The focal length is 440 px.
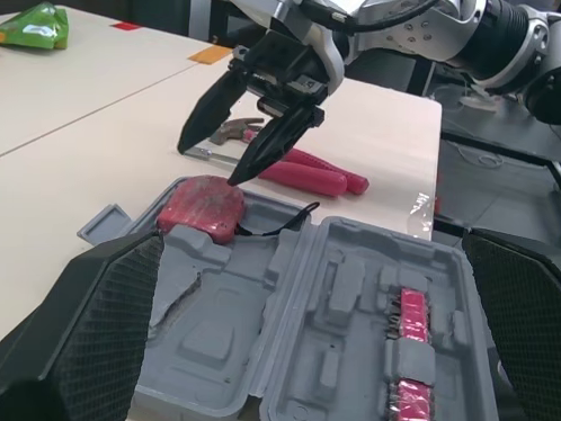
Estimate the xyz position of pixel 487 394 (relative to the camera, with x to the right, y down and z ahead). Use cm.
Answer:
(10.9, 9.7, 23.5)

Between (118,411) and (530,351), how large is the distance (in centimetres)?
7.1

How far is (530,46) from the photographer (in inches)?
13.43

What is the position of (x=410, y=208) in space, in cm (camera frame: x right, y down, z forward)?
(12.7, -0.2, 43.6)

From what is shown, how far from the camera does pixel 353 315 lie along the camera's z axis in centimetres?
28.8

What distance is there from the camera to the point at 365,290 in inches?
12.18

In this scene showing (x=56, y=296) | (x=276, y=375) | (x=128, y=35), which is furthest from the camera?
(x=128, y=35)

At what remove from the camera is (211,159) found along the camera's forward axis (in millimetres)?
457

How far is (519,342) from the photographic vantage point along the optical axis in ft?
0.259

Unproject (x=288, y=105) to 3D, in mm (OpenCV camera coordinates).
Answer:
(6, -78, 327)

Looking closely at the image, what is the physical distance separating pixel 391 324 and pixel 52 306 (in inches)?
9.79

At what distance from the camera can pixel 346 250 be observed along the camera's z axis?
13.62 inches

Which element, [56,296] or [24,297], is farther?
[24,297]

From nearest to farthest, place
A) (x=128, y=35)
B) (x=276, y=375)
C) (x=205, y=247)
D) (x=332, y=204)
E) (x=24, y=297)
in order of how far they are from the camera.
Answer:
1. (x=276, y=375)
2. (x=24, y=297)
3. (x=205, y=247)
4. (x=332, y=204)
5. (x=128, y=35)

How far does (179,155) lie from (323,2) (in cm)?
22.9

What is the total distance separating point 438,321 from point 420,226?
136 mm

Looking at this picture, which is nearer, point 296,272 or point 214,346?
point 214,346

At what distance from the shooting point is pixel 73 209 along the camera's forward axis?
351 mm

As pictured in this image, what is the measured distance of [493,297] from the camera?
0.289 ft

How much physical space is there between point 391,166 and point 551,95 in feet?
0.611

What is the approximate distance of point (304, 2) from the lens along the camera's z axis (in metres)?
0.268

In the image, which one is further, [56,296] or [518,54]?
[518,54]

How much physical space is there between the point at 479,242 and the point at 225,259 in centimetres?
23.5
